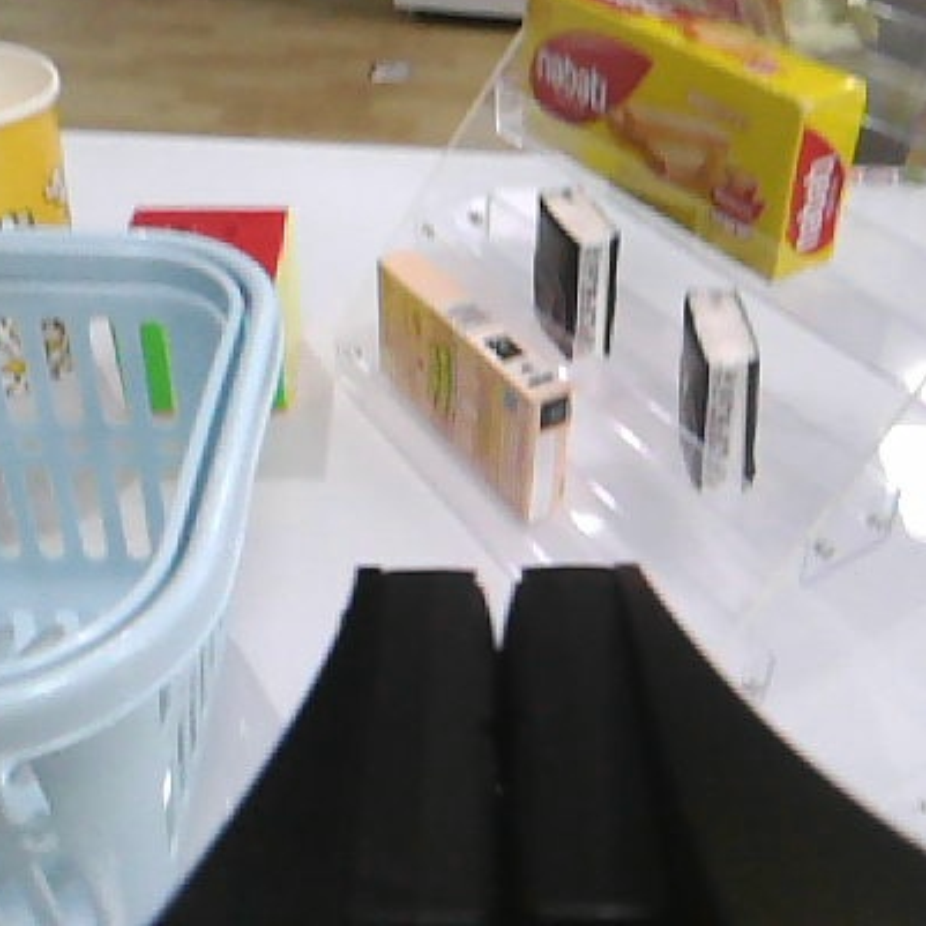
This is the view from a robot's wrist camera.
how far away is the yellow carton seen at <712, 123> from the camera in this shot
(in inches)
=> 19.6 in.
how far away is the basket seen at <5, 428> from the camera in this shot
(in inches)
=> 18.7 in.
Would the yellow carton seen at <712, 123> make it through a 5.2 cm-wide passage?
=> Nope.
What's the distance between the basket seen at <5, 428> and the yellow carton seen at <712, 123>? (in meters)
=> 0.327 m.
